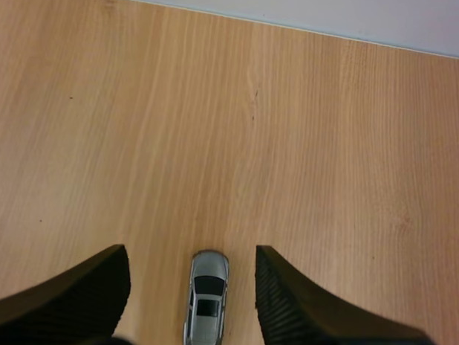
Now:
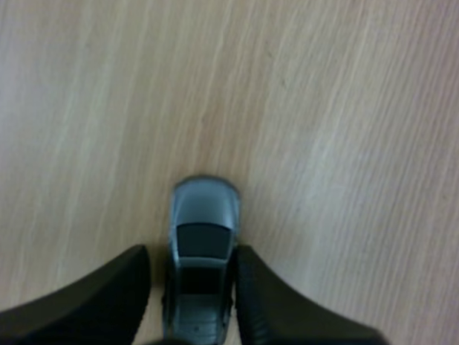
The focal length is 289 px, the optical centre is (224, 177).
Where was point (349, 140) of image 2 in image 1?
[278, 222]
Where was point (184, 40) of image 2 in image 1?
[184, 179]
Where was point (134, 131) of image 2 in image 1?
[159, 228]
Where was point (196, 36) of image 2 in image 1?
[190, 176]
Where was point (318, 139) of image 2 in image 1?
[260, 223]
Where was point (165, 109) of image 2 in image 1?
[176, 215]
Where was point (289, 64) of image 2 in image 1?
[239, 185]
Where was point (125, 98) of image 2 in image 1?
[154, 210]
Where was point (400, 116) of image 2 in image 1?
[304, 206]
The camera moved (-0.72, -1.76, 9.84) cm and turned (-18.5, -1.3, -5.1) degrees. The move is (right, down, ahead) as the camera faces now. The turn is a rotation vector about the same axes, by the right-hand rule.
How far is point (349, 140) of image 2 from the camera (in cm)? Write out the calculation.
Match in image 1: (278, 222)
Lens distortion: small
With the camera's turn undone = (278, 222) rotated by (18.5, 1.3, 5.1) degrees = (285, 133)
Parallax in x = 285 - 349 = -64 px
Pixels from centre = 285 - 224 = 61 px
Depth = (focal length * move right - pixels from centre * move ahead) / parallax = (289 * (-0.72) - 61 * 9.84) / (-64) = (-208.08 - 600.24) / (-64) = -808.32 / (-64) = 12.6 cm
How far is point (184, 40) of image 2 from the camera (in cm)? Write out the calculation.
Match in image 1: (184, 179)
Lens distortion: small
With the camera's turn undone = (184, 179) rotated by (18.5, 1.3, 5.1) degrees = (193, 79)
Parallax in y = 79 - 40 = 39 px
Pixels from centre = 79 - 177 = -98 px
Depth = (focal length * move down - pixels from centre * move ahead) / parallax = (289 * (-1.76) - (-98) * 9.84) / 39 = (-508.64 - (-964.32)) / 39 = 455.68 / 39 = 11.7 cm
